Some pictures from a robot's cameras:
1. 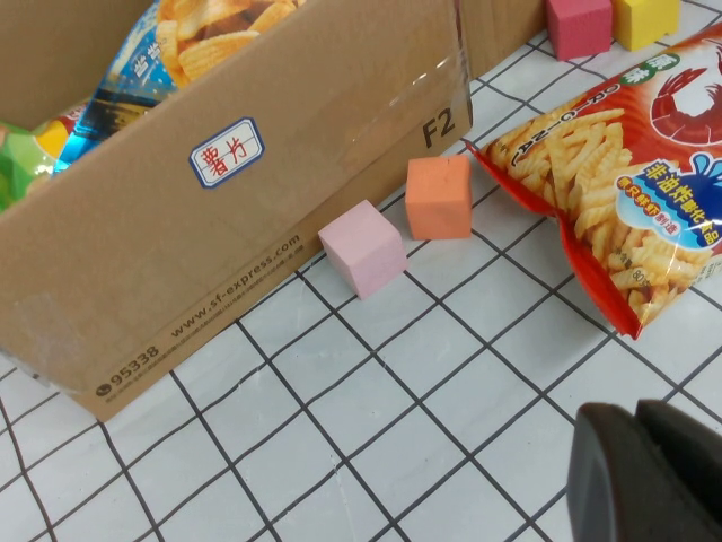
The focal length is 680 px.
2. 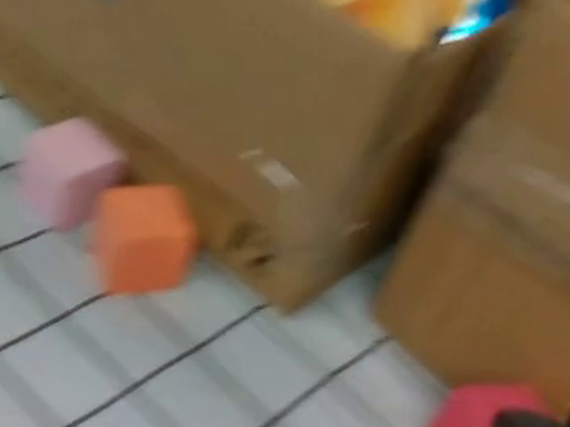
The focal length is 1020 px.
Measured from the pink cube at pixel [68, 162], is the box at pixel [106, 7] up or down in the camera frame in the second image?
up
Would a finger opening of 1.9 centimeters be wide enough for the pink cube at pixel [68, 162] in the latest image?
no
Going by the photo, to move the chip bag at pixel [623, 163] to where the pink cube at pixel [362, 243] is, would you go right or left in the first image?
left
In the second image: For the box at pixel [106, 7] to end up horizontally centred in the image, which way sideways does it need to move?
right
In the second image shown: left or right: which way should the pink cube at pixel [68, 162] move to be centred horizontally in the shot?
right
